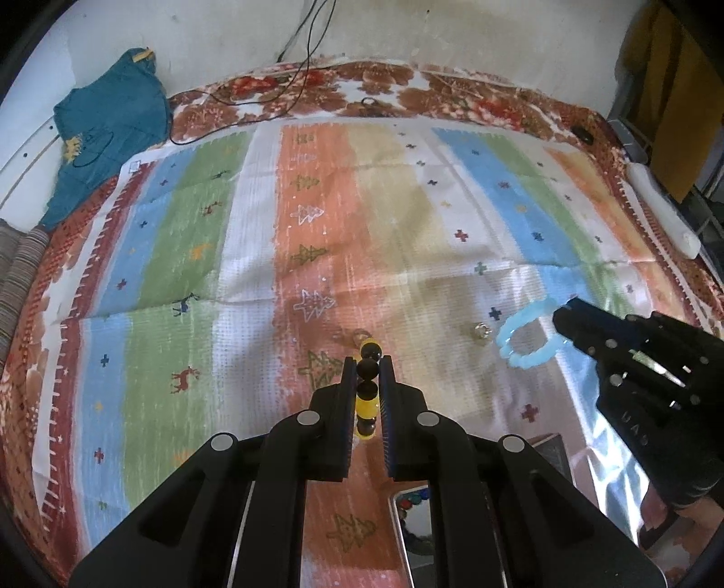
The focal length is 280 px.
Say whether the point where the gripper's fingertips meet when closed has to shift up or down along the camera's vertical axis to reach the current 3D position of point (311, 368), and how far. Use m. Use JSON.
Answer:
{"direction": "down", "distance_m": 0.029}

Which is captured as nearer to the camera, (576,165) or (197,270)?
(197,270)

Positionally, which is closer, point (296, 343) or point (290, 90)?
point (296, 343)

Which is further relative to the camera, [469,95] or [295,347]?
[469,95]

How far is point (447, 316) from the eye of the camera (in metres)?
0.28

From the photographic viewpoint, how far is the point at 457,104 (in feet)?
1.92

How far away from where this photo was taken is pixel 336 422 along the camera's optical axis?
3.03 inches

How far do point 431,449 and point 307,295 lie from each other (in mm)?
232

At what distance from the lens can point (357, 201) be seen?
1.174 feet

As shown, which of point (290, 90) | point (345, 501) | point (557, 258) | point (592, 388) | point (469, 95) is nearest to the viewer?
point (345, 501)

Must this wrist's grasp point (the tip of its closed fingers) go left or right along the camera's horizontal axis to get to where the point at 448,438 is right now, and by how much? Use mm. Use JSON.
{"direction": "right", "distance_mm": 22}

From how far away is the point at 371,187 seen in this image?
1.234ft

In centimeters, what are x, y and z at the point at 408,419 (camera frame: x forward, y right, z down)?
(7.8, 1.3, 3.7)

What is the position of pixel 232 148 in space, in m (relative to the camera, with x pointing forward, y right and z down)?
(0.419, -0.250, -0.279)

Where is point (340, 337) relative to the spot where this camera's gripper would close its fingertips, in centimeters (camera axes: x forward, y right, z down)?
(13.0, -2.5, 0.2)

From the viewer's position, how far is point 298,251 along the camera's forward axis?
0.31 metres

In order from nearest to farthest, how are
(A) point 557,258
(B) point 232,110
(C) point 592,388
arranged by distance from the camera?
(C) point 592,388 → (A) point 557,258 → (B) point 232,110

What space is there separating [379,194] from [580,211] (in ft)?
1.38

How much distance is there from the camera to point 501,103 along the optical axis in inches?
23.70

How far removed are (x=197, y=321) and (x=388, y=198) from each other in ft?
0.94

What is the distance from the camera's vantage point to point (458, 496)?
1.76 inches

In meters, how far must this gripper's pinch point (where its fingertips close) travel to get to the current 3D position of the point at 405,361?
0.13

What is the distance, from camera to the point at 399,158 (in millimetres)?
424

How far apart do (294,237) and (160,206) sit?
0.866 ft

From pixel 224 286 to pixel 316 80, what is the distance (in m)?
0.66

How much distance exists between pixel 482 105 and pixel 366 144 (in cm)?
44.8

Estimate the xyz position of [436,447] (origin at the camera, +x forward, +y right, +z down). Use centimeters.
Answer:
(6.3, 1.8, 3.9)
